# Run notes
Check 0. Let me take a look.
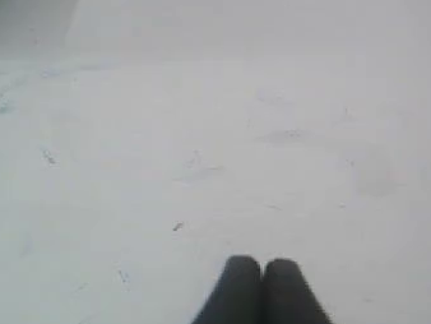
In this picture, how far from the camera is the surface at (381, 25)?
Somewhere near 53.7 centimeters.
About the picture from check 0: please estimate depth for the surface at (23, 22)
That's 56.6 centimeters.
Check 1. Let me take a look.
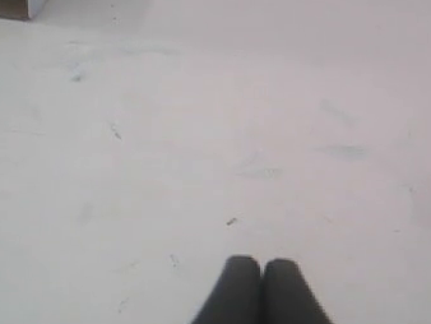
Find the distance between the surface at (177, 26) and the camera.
53.8 centimeters from the camera.
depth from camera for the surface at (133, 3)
Somewhere near 56.7 centimeters.
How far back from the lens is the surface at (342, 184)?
38.1 centimeters.
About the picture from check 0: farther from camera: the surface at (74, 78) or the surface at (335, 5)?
The surface at (335, 5) is further.
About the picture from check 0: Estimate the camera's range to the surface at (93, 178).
It's 38.6 centimeters away.
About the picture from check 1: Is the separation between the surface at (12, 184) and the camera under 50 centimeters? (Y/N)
Y.
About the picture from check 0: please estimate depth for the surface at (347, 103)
Approximately 43.7 centimeters.
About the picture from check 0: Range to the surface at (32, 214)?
I'd say 36.3 centimeters.
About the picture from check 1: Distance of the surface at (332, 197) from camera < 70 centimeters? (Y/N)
Y.
